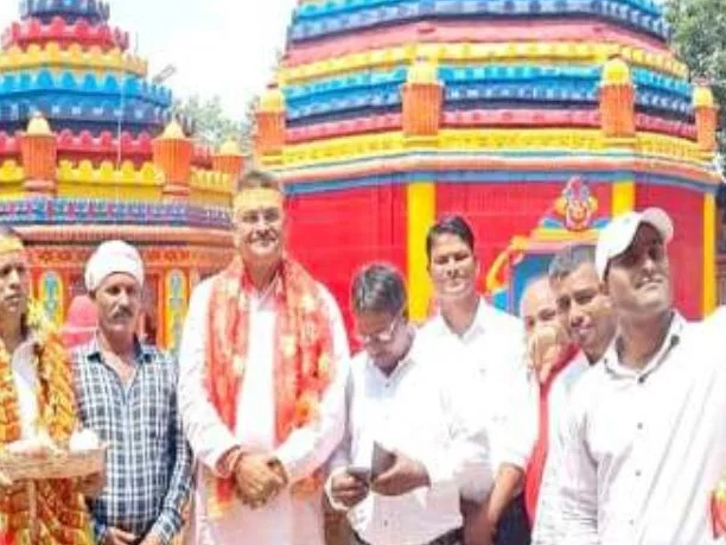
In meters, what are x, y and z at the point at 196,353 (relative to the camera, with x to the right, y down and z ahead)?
(-0.50, 0.24, 4.09)

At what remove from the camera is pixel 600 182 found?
13.1 meters

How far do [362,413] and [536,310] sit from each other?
2.31ft

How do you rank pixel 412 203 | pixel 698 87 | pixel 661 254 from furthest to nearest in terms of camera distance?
1. pixel 698 87
2. pixel 412 203
3. pixel 661 254

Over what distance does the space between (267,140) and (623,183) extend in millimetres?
3440

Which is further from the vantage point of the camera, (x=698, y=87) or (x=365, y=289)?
(x=698, y=87)

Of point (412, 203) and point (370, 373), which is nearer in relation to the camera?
point (370, 373)

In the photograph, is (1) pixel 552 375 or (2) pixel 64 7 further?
(2) pixel 64 7

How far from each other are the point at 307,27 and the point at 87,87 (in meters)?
2.35

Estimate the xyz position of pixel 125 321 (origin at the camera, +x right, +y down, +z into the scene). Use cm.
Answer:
(-70, 14, 402)

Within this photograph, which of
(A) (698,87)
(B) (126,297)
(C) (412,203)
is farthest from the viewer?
(A) (698,87)

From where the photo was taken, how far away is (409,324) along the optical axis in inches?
170

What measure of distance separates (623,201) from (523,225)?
102 cm

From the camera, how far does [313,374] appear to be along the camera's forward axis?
13.5ft

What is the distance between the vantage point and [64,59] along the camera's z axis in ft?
44.4

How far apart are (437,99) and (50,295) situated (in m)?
3.98

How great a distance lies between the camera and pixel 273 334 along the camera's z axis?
13.6 ft

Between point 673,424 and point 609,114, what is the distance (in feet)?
33.9

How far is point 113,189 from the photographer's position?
1293cm

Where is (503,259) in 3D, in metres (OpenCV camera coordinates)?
(1.26, -0.11, 12.57)

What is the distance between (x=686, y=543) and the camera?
10.0 ft

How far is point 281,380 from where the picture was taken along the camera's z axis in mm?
4113

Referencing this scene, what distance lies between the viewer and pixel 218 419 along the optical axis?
4.01 m
